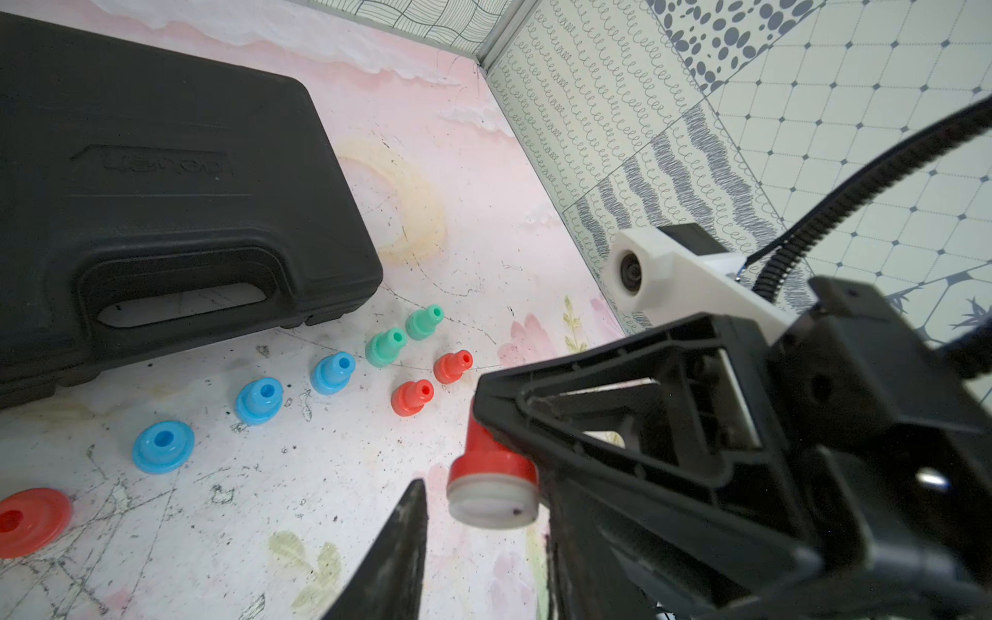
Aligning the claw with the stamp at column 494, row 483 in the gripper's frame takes 0.001 m right and 0.005 m up.
